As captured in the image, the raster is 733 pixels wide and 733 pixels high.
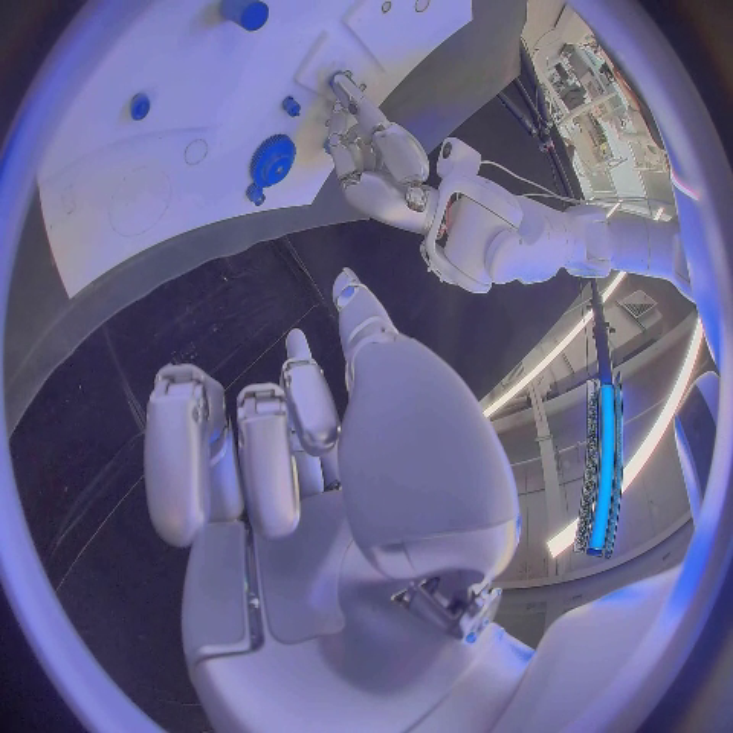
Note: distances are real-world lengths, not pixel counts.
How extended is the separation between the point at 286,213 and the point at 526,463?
3042 millimetres

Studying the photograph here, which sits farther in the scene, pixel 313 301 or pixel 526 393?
pixel 526 393

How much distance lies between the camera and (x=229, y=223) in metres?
0.233

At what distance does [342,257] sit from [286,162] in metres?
0.728

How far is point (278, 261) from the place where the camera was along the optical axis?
2.681 feet

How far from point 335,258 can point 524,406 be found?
3.133 meters

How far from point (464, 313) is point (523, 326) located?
41.0cm

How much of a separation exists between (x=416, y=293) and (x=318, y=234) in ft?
1.686

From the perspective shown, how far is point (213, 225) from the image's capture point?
0.208m

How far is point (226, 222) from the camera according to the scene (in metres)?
0.226

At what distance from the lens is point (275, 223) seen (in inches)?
12.92

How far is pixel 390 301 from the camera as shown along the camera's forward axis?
0.982 m

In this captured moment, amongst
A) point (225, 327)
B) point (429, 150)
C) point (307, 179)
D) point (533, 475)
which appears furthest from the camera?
point (533, 475)

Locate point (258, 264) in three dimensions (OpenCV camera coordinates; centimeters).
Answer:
(-41.5, -33.5, 75.2)

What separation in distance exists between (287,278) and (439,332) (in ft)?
2.548

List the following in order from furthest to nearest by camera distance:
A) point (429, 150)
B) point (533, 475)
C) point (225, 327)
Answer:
point (533, 475)
point (225, 327)
point (429, 150)

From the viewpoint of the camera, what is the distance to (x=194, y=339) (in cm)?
58.7

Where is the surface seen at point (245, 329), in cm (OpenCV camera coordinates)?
(-43.7, -11.3, 71.3)

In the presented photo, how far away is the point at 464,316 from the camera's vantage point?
986mm

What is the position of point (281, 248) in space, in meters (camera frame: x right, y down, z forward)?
(-0.348, -0.424, 0.828)

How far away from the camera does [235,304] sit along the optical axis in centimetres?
69.0

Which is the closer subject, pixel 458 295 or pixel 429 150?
pixel 429 150

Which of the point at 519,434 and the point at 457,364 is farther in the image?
the point at 519,434
